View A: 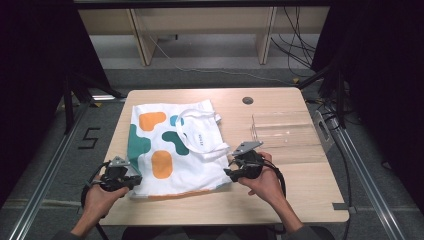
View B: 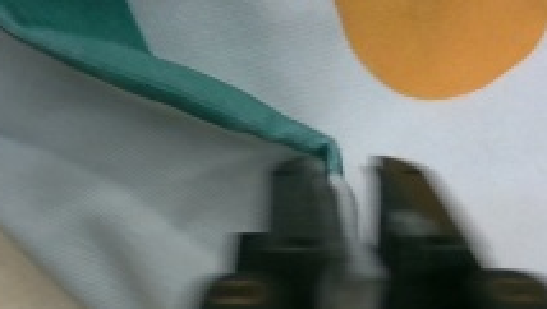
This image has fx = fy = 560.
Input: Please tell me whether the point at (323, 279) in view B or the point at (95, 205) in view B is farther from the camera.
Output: point at (95, 205) in view B
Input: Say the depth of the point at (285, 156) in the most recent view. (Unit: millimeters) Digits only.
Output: 128
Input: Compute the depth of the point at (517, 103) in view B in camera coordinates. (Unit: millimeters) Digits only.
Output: 148
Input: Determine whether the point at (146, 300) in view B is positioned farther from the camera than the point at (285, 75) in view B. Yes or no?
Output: No.
